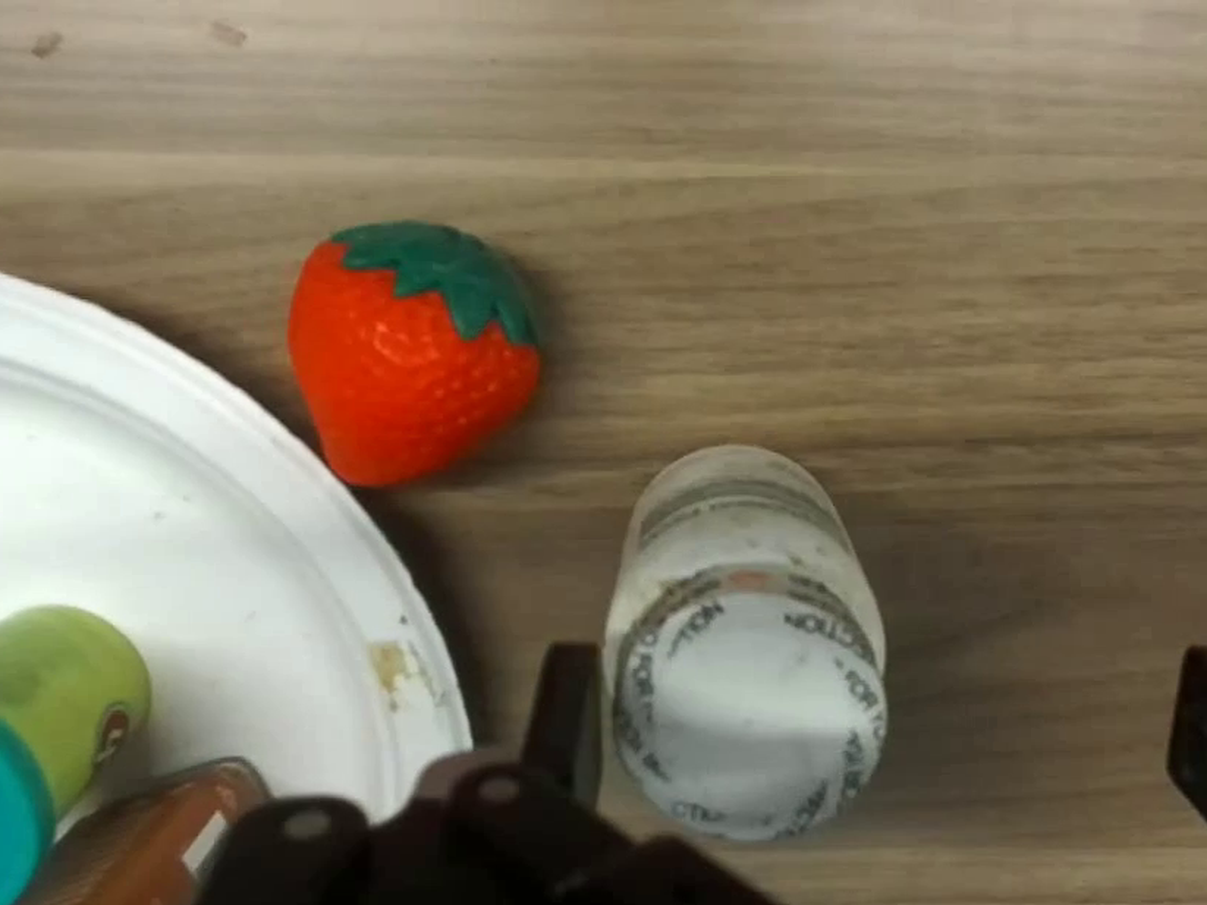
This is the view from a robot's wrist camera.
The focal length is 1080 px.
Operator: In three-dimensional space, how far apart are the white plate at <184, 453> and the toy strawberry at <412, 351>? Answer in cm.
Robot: 6.5 centimetres
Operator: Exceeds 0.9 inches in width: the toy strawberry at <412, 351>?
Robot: yes
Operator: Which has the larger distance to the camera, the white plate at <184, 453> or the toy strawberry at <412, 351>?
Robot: the white plate
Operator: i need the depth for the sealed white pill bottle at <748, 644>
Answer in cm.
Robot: 15.1 centimetres
